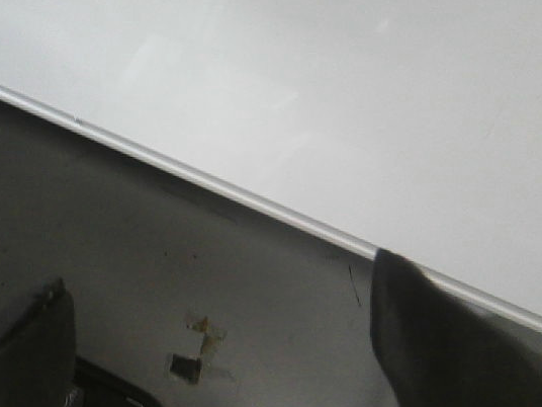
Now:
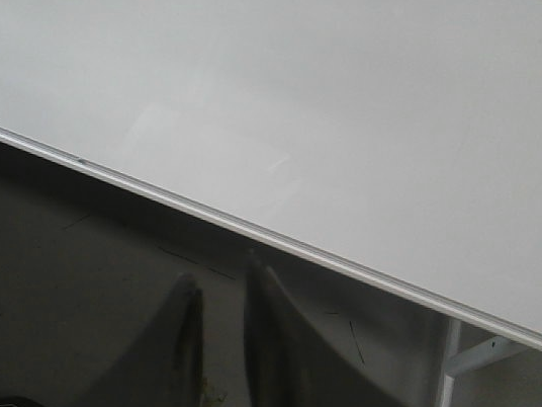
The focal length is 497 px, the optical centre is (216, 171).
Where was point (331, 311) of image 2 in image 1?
[331, 255]
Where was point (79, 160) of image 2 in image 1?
[76, 122]
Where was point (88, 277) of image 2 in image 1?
[90, 216]
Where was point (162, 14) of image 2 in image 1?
out of view
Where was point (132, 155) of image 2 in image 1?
[133, 120]
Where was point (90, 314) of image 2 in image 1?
[92, 252]
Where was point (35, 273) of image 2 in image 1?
[37, 210]
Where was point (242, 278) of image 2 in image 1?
[244, 221]
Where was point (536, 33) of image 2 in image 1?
out of view
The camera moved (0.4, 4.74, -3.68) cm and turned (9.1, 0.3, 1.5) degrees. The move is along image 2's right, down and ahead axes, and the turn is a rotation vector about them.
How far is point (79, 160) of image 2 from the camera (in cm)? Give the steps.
Match in image 1: (76, 122)
Lens distortion: small
Without the rotation = (76, 122) rotated by (-9.1, -0.3, -1.5) degrees = (73, 205)
Disparity in y = 205 - 160 = 45 px
Pixels from centre = 205 - 171 = 34 px
Depth = (focal length * move down - pixels from centre * move ahead) / disparity = (497 * 4.74 - 34 * (-3.68)) / 45 = (2355.78 - (-125.12)) / 45 = 2480.9 / 45 = 55.1 cm
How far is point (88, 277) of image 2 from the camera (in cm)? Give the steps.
Match in image 1: (90, 216)
Lens distortion: small
Without the rotation = (90, 216) rotated by (-9.1, -0.3, -1.5) degrees = (86, 301)
Disparity in y = 301 - 277 = 24 px
Pixels from centre = 301 - 171 = 130 px
Depth = (focal length * move down - pixels from centre * move ahead) / disparity = (497 * 4.74 - 130 * (-3.68)) / 24 = (2355.78 - (-478.4)) / 24 = 2834.18 / 24 = 118.1 cm
